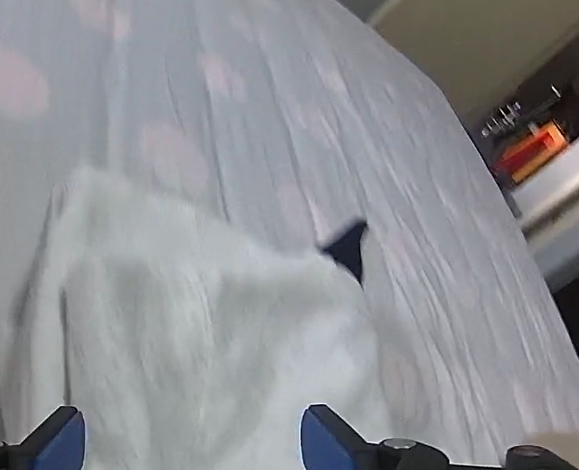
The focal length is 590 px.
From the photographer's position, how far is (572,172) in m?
3.010

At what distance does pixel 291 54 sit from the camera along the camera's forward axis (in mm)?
838

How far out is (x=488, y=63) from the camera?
7.758 feet

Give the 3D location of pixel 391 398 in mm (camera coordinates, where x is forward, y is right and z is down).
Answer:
(495, 91, 140)

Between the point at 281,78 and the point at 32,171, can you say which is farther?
the point at 281,78

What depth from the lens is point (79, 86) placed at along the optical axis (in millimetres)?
443

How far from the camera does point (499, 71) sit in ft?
7.933

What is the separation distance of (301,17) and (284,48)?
0.730 ft

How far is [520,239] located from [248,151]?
83.6 centimetres

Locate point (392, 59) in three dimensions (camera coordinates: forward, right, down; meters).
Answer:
(1.346, 0.252, -0.413)

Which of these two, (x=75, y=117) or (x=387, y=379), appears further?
(x=387, y=379)

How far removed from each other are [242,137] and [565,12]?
225.1 centimetres

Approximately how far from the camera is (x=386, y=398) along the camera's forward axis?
1.605 ft

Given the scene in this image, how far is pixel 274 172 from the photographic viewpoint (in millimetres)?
580

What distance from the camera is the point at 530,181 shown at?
3298 millimetres

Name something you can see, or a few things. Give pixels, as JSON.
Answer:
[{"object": "grey sweatshirt", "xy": [194, 352]}]

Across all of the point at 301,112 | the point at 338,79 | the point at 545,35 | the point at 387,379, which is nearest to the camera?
the point at 387,379

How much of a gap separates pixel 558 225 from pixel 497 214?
45.55 inches
